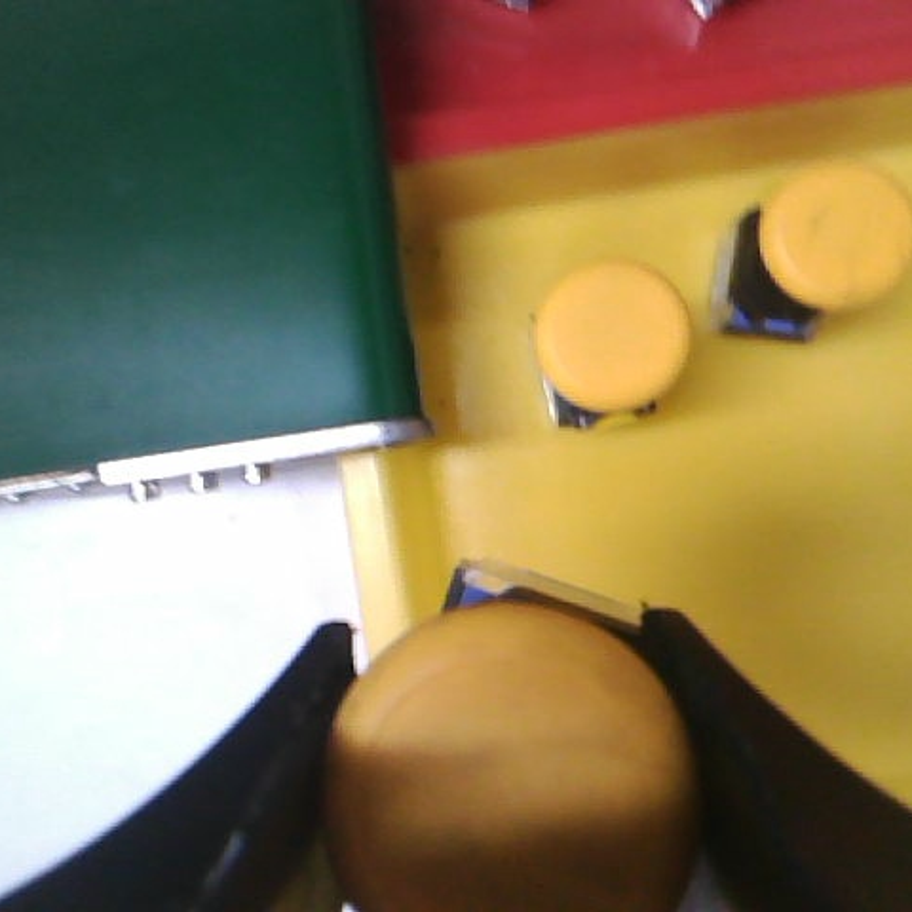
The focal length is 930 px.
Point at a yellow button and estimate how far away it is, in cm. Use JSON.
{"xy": [614, 333], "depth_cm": 22.3}
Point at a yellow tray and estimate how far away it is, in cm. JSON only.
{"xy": [867, 504], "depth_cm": 29.4}
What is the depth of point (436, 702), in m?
0.087
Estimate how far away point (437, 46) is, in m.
0.298
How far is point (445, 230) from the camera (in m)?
0.298
